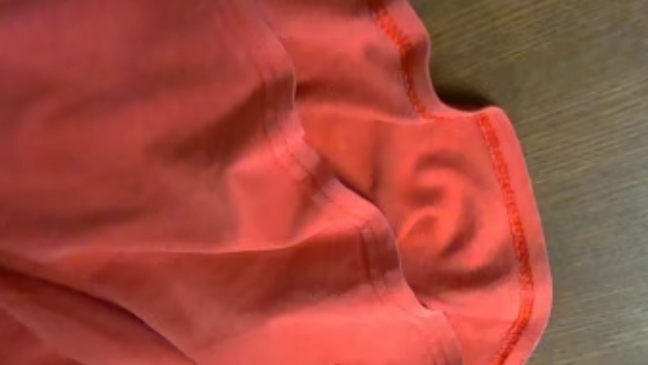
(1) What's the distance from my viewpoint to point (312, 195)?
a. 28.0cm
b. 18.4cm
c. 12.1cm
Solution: a. 28.0cm
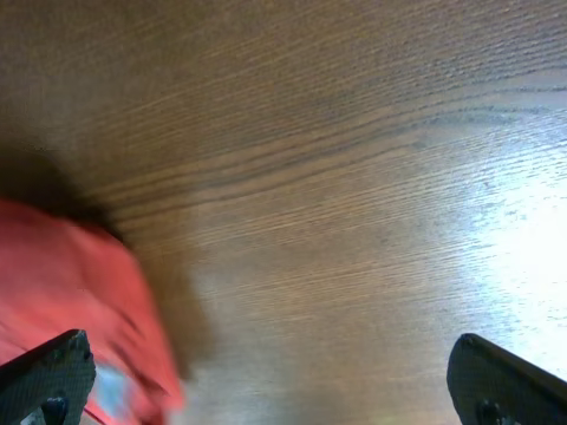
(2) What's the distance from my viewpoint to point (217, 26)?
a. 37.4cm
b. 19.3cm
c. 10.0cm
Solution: b. 19.3cm
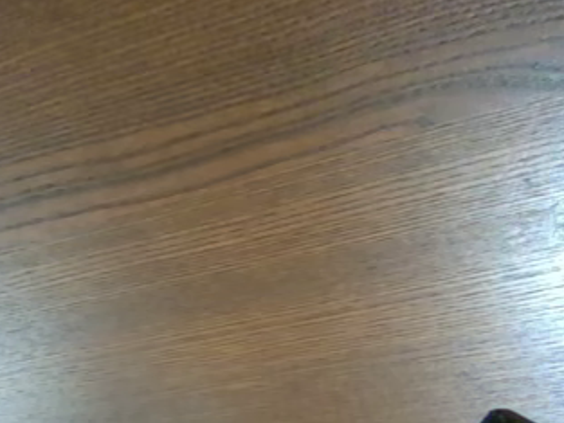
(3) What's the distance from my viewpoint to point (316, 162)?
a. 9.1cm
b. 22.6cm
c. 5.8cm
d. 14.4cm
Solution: b. 22.6cm
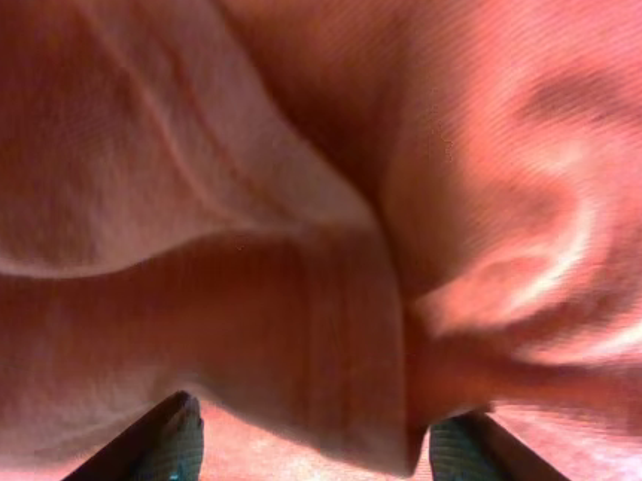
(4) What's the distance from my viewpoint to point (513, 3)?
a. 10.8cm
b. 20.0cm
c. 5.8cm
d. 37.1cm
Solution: c. 5.8cm
